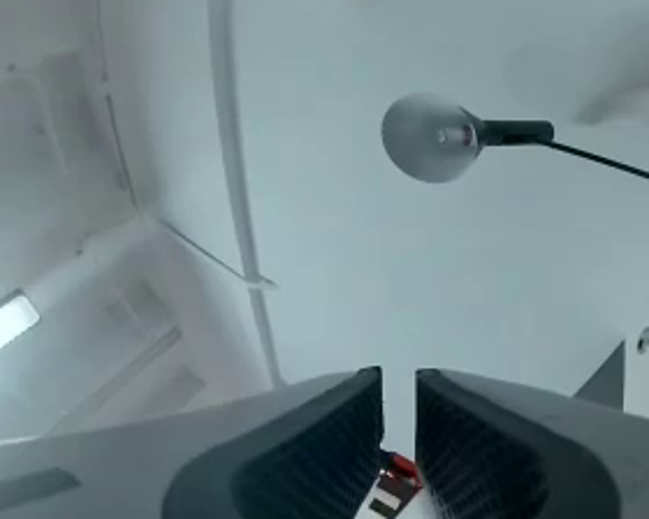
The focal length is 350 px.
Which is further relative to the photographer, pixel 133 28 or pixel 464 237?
pixel 133 28

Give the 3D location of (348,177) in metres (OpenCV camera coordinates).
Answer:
(0.062, -0.219, 0.924)

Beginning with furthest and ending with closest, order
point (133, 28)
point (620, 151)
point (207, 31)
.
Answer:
point (133, 28) → point (207, 31) → point (620, 151)

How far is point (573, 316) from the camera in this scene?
2.331ft

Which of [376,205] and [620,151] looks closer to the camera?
[620,151]

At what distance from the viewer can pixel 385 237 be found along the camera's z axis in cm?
96.0

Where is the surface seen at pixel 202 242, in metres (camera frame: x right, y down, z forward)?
(-0.570, -0.071, 1.656)

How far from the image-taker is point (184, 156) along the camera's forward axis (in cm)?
134.1

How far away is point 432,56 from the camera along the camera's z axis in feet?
1.952

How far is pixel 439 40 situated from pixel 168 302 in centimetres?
270.5

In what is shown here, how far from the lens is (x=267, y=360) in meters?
2.035

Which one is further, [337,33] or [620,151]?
[337,33]

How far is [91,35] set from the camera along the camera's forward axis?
1.307m

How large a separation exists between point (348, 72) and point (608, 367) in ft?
3.159

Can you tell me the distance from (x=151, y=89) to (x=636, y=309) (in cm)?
171.2

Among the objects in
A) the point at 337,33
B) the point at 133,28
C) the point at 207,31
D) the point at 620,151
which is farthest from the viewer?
the point at 133,28

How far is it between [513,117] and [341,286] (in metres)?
0.812

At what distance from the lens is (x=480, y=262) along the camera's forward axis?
2.625ft

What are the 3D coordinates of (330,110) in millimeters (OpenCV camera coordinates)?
(5, -375, 838)

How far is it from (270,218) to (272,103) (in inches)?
17.52

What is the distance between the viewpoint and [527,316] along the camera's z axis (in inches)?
31.40

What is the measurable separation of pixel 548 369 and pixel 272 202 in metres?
1.016

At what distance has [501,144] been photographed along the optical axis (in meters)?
0.479
